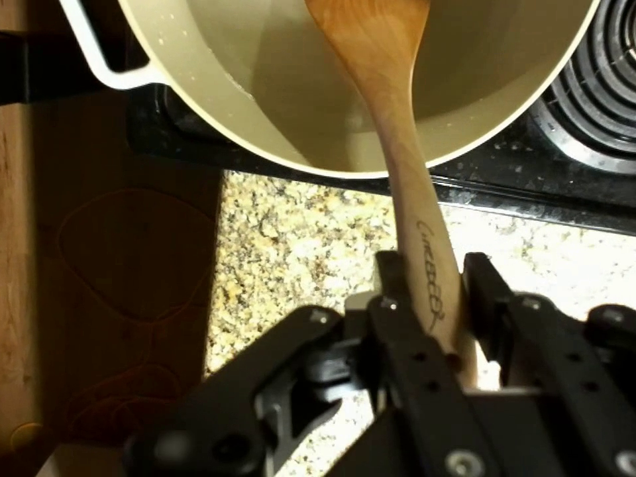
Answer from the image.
- Identify the one closer to the camera: the point at (229,353) or the point at (318,354).
- The point at (318,354) sits closer.
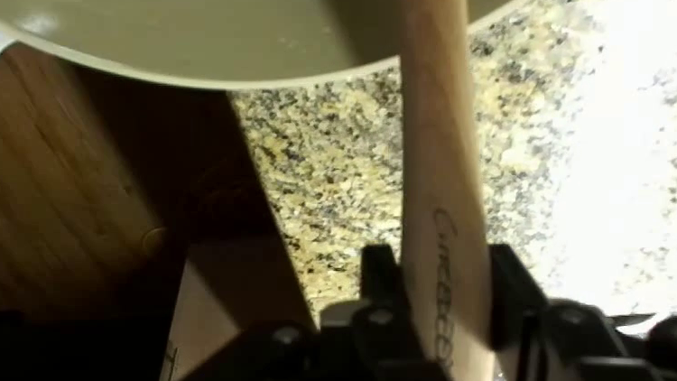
- Identify the one closer to the camera: the point at (32,162) or the point at (356,53).
- The point at (356,53) sits closer.
